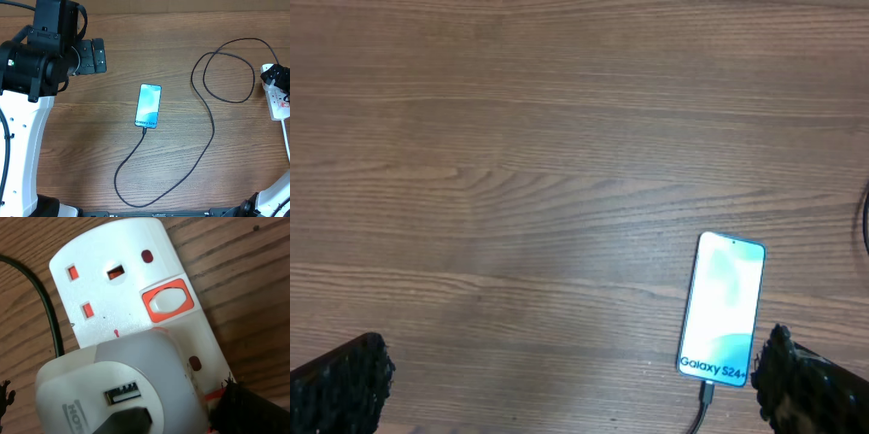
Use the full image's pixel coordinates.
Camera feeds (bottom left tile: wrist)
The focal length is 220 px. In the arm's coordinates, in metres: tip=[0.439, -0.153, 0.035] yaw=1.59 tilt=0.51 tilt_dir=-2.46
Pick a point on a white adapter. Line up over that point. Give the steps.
White adapter: at (117, 381)
Where the gripper would land: (114, 393)
Offset right in the picture ≈ 0.006 m
Offset up in the picture ≈ 0.011 m
Picture right, in the arm's axes = (cos(yaw), sin(yaw)) = (cos(1.59), sin(1.59)) = (-0.019, 1.000)
Picture up, in the arm's axes = (-sin(yaw), cos(yaw)) = (-1.000, -0.019)
Move = offset right · picture right + offset up · picture up = 0.006 · (-0.019, 1.000) + 0.011 · (-1.000, -0.019) = (-0.011, 0.006) m
Goal = tip + move = (0.439, -0.153) + (-0.011, 0.006) = (0.428, -0.147) m
Length of the move = √((-0.011)² + 0.006²) = 0.013 m
Lined up already (within 0.02 m)? 0.013 < 0.02, so yes
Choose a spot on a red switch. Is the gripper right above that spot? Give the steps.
Red switch: at (166, 303)
Where the gripper would land: (114, 393)
Offset right in the picture ≈ 0.019 m
Offset up in the picture ≈ 0.040 m
Picture right, in the arm's axes = (cos(yaw), sin(yaw)) = (cos(1.59), sin(1.59)) = (-0.019, 1.000)
Picture up, in the arm's axes = (-sin(yaw), cos(yaw)) = (-1.000, -0.019)
Move = offset right · picture right + offset up · picture up = 0.019 · (-0.019, 1.000) + 0.040 · (-1.000, -0.019) = (-0.040, 0.018) m
Goal = tip + move = (0.439, -0.153) + (-0.040, 0.018) = (0.399, -0.135) m
Length of the move = √((-0.040)² + 0.018²) = 0.044 m
Lined up (within 0.02 m)? 0.044 ≥ 0.02, so no
